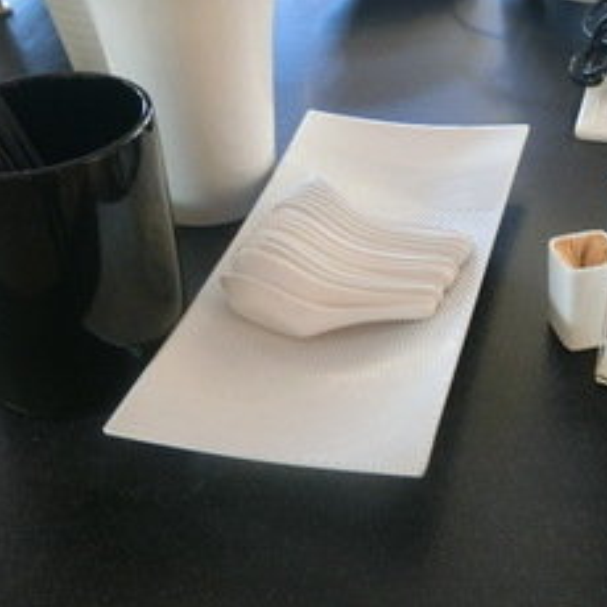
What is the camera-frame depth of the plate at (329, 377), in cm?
76.4
